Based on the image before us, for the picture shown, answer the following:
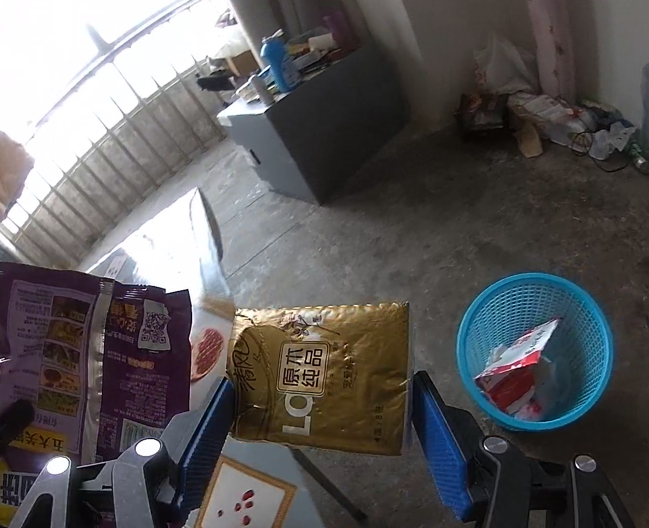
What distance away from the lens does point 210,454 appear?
0.080m

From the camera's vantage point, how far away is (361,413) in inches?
3.74

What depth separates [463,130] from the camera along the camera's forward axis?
3.530 feet

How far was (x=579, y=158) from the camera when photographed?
84.2cm

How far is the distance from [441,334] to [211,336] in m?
0.562

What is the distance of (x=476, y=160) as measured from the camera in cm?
102.3

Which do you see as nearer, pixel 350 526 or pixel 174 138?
pixel 350 526

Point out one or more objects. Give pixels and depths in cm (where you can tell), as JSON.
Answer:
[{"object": "gold plastic tissue pack", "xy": [322, 375], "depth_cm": 10.3}, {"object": "dark grey cabinet", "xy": [322, 125], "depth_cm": 106.5}, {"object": "red-and-white wrapper", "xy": [518, 369]}]

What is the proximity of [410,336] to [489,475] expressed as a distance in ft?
0.172

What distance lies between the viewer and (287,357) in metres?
0.109

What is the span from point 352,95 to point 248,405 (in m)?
1.201

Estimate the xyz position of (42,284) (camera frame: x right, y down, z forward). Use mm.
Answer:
(-207, 8, 179)

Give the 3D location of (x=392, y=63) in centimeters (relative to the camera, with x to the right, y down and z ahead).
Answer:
(27.8, -83.9, 118.1)

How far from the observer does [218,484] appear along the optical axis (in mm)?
191

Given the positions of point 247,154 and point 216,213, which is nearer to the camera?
point 247,154

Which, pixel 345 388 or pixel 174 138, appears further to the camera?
pixel 174 138

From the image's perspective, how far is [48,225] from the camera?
1926mm

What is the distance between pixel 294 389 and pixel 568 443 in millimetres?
648
